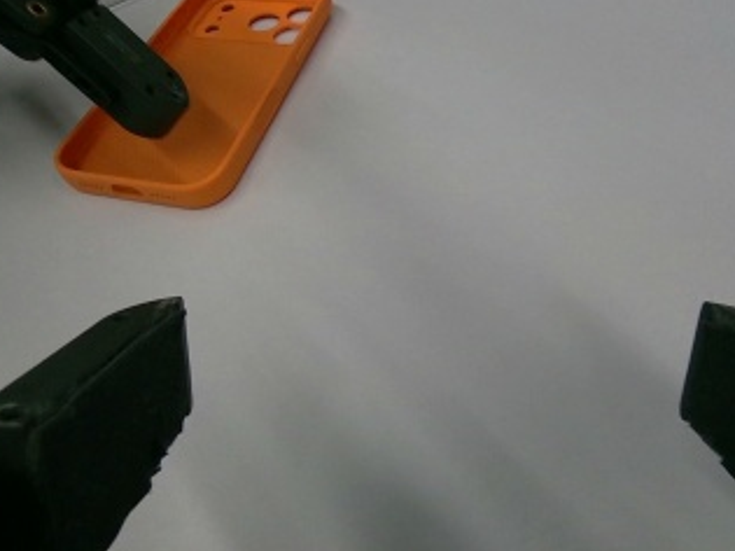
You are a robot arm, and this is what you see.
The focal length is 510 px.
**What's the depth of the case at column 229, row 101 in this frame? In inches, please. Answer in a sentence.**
Along the camera's viewing axis, the case at column 229, row 101 is 9.0 inches out.

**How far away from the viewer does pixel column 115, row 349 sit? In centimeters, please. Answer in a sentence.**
Along the camera's viewing axis, pixel column 115, row 349 is 7.0 centimeters out.

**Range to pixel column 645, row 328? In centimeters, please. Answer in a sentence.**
Pixel column 645, row 328 lies at roughly 14.8 centimeters from the camera.

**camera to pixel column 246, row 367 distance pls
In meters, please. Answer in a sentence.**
The depth of pixel column 246, row 367 is 0.155 meters.

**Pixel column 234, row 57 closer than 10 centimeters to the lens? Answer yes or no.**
No

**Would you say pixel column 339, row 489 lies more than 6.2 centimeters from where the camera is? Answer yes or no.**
Yes

